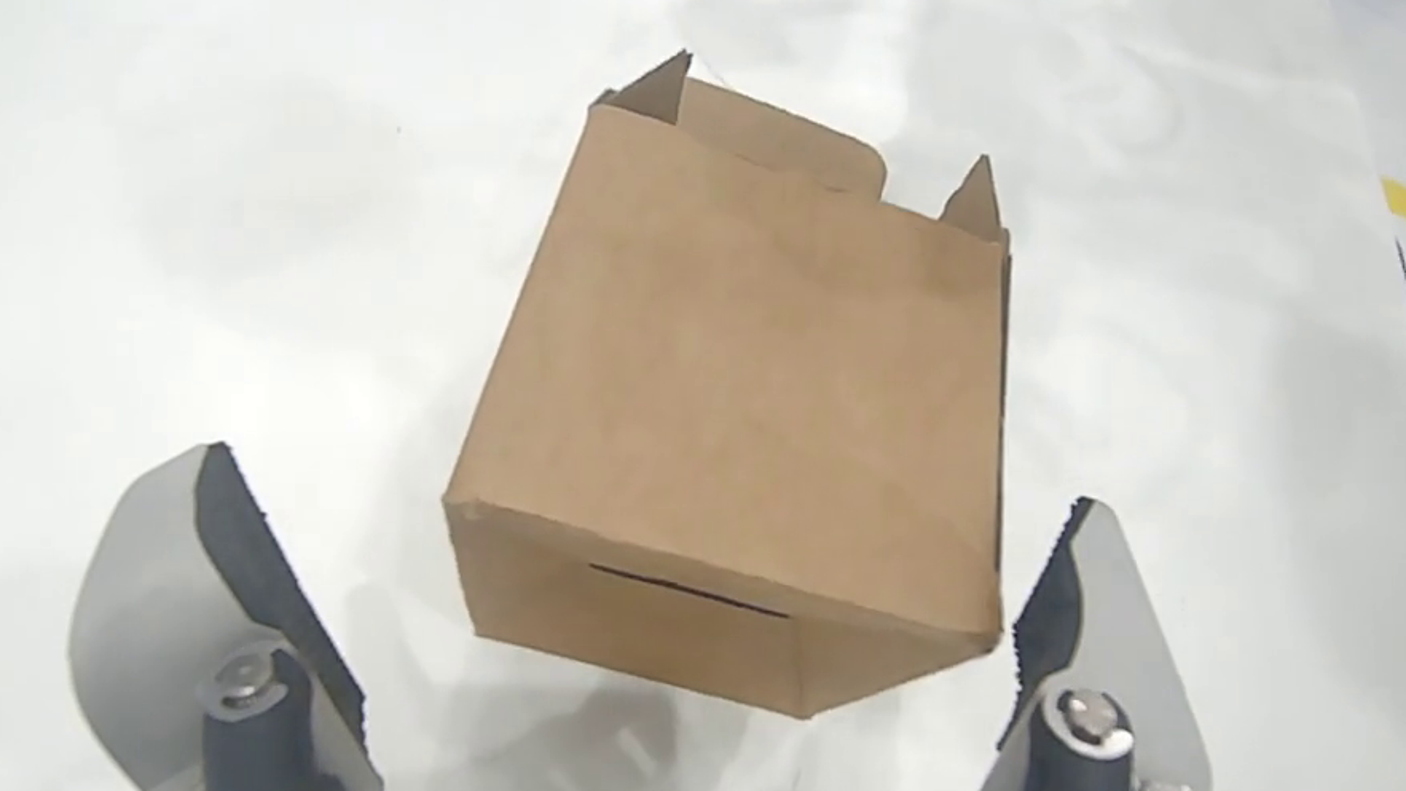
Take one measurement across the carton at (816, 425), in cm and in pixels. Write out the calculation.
Physical span ≈ 8.1 cm
Endpoints: (510, 319), (1001, 490)
Span in the image = √((1001 − 510)² + (490 − 319)²) = 520 px
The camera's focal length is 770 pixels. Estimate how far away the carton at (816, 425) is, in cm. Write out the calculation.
Depth = focal length × physical span ÷ span in the image = 770 × 8.1 ÷ 520 = 12.0 cm
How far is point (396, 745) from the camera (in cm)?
15.9
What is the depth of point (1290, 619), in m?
0.225
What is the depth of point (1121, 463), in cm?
23.5
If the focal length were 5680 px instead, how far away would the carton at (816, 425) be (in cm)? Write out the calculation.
Depth = focal length × physical span ÷ span in the image = 5680 × 8.1 ÷ 520 = 88.5 cm
